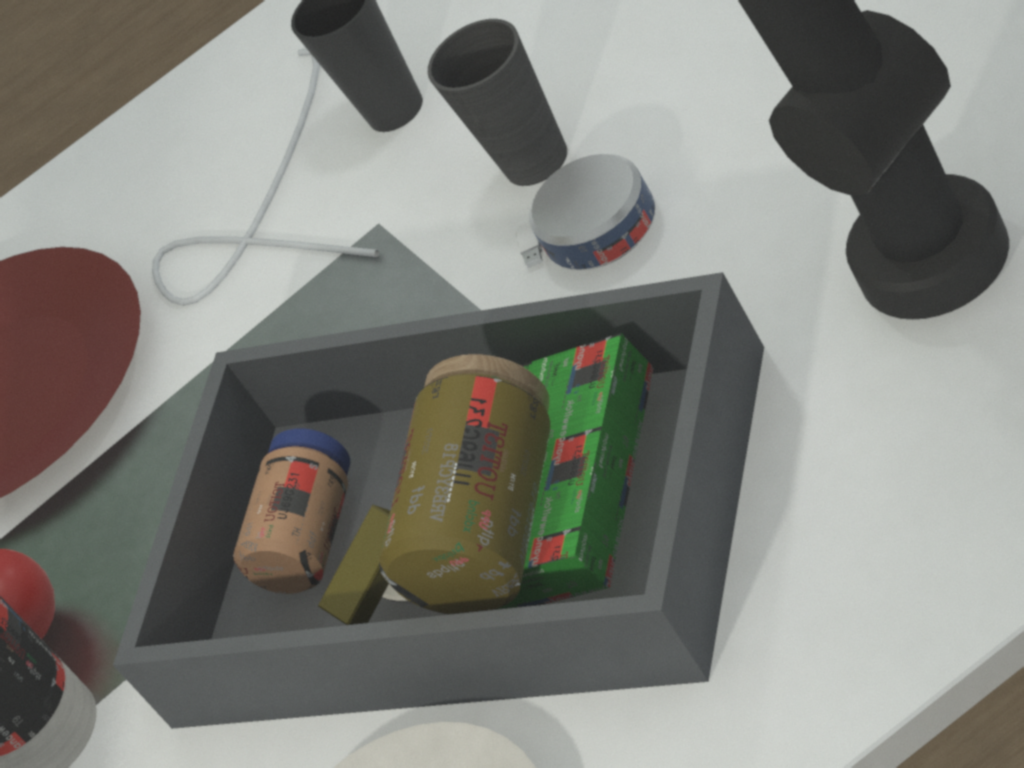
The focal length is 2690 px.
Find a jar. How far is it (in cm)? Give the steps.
Location: (293, 512)
Endpoints: (271, 590), (316, 431)
Apparent span = √((316 − 271)² + (590 − 431)²) = 165 px
Real span ≈ 11.0 cm
Depth = focal length × real span / apparent span = 2690 × 11.0 / 165 = 179.3 cm
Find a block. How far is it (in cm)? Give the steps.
Location: (359, 573)
Endpoints: (345, 555), (382, 575)
Apparent span = √((382 − 345)² + (575 − 555)²) = 42 px
Real span ≈ 2.8 cm
Depth = focal length × real span / apparent span = 2690 × 2.8 / 42 = 179.3 cm
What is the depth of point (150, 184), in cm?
216.1
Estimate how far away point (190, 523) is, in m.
1.78
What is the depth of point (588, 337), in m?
1.76
